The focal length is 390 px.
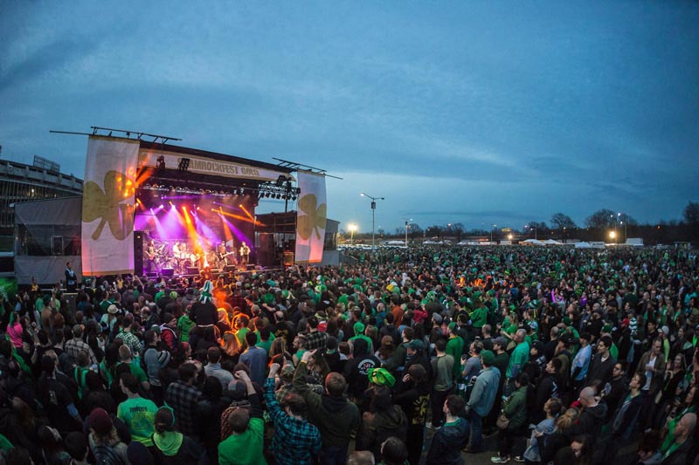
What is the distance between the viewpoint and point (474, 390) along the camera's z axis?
4617mm

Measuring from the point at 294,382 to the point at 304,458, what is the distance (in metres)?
0.64

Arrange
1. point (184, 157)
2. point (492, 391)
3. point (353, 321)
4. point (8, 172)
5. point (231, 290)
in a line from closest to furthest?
point (492, 391) < point (353, 321) < point (231, 290) < point (184, 157) < point (8, 172)

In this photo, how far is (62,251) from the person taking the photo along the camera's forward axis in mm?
15188

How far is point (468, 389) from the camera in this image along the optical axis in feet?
17.9

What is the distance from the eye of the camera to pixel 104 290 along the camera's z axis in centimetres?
987

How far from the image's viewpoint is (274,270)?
20609 mm

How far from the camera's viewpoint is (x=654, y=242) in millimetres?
73438

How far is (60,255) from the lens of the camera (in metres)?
15.1

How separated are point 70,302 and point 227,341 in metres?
8.63

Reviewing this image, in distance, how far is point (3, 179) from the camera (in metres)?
32.1

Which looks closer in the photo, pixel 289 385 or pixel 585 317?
pixel 289 385

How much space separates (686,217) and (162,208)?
9020 centimetres

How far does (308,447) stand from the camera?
9.84ft

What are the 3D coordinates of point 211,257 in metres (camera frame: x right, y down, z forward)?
(-7.41, 1.36, 21.08)

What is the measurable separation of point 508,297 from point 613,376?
626 cm

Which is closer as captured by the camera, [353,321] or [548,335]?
[353,321]

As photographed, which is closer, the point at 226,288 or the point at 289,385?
the point at 289,385

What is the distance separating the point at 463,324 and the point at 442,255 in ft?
85.9

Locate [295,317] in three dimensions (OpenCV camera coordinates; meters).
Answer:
(-0.98, 1.55, 7.17)

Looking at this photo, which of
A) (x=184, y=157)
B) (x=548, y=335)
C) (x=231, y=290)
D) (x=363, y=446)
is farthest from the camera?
(x=184, y=157)

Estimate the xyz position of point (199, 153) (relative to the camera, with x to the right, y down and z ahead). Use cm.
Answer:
(-582, -305, 1520)

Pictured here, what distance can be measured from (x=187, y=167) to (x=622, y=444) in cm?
1452
